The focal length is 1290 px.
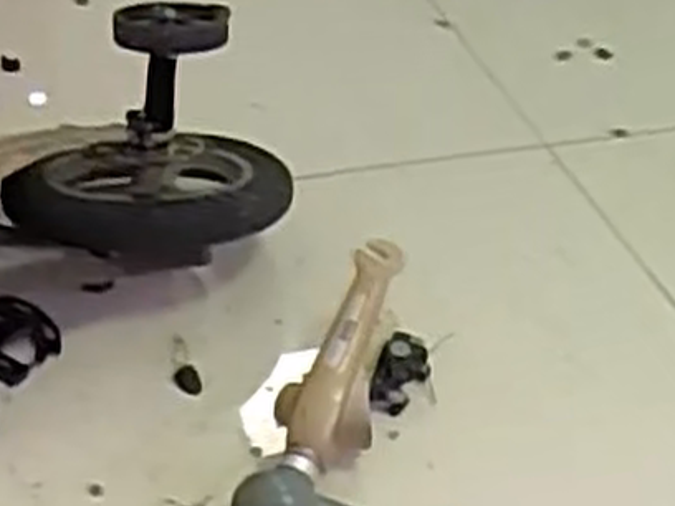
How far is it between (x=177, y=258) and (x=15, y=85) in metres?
0.522

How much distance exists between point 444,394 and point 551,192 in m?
0.413

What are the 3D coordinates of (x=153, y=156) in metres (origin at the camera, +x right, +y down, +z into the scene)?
(-0.190, -0.099, 1.348)

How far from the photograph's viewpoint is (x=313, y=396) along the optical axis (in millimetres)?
1138

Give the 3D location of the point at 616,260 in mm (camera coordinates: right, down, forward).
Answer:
(320, 9, 1474)

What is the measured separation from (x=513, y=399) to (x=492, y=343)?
0.250 ft

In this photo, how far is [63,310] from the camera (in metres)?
1.360

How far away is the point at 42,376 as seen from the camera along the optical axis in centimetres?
126.1

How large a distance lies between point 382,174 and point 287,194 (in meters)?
0.246

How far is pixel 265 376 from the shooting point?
4.145 feet

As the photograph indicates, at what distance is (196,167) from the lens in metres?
1.391

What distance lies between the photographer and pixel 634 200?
1584mm

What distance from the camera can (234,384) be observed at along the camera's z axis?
125.5 centimetres

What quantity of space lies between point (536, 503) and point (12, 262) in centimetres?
53.0

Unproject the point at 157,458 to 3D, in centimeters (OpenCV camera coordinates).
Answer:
(-17.0, 19.6, 122.3)

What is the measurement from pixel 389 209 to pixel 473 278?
0.139m

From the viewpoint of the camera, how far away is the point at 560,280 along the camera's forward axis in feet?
4.837

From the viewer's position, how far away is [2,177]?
50.61 inches
